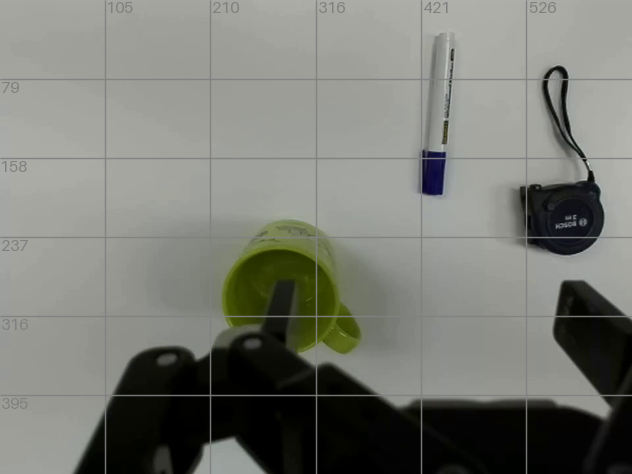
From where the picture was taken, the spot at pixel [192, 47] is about 15.8 inches away.
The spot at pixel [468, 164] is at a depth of 16.5 inches.
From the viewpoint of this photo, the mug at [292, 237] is 14.5 inches away.
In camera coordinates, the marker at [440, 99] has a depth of 16.0 inches.
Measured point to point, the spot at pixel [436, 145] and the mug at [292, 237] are 6.0 inches apart.
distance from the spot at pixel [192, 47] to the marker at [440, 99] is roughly 8.3 inches
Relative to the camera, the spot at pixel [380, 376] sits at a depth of 18.6 inches.
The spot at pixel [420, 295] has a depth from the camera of 17.7 inches.
